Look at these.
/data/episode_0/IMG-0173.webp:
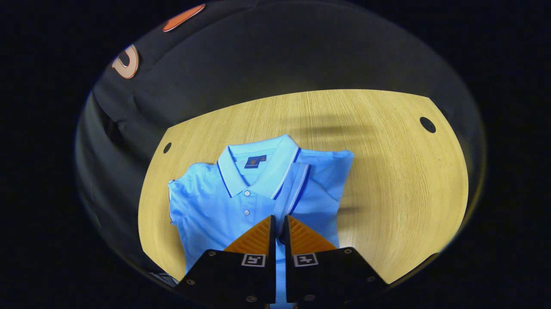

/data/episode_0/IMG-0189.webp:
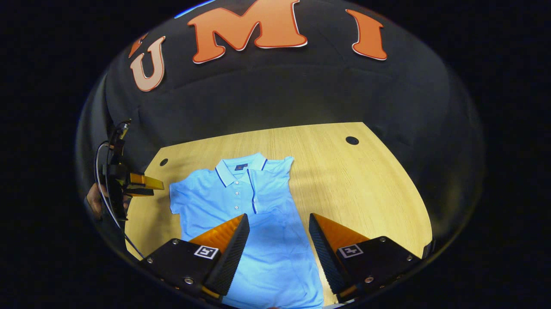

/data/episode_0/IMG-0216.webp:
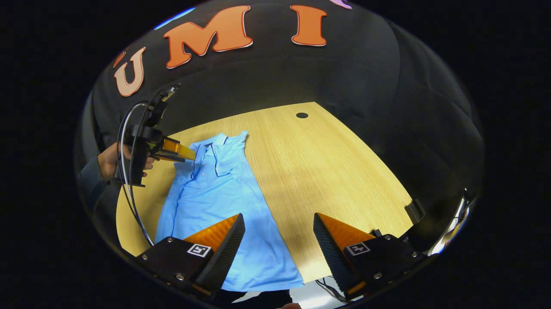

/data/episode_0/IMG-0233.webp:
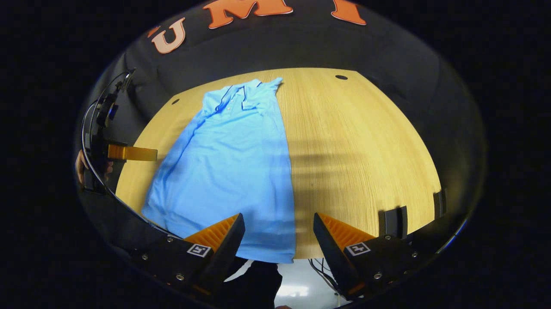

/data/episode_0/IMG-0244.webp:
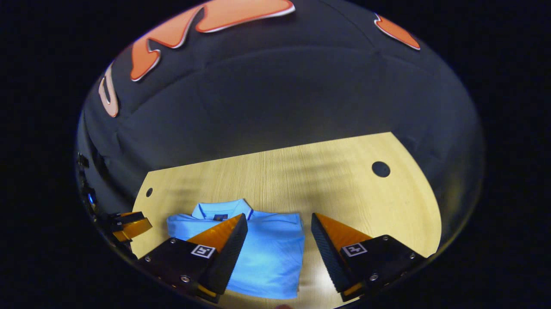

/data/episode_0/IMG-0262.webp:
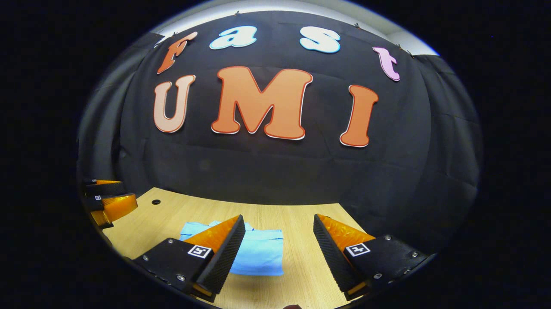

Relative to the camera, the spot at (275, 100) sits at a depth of 45.2 centimetres.
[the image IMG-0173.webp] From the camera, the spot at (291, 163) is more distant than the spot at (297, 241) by 13.2 centimetres.
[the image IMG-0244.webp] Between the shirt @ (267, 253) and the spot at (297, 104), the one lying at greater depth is the spot at (297, 104).
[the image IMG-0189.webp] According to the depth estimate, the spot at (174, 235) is 23.1 centimetres from the camera.
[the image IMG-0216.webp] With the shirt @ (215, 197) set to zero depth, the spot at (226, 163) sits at 6.8 centimetres.
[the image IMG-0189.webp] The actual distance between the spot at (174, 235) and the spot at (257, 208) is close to 25.8 centimetres.
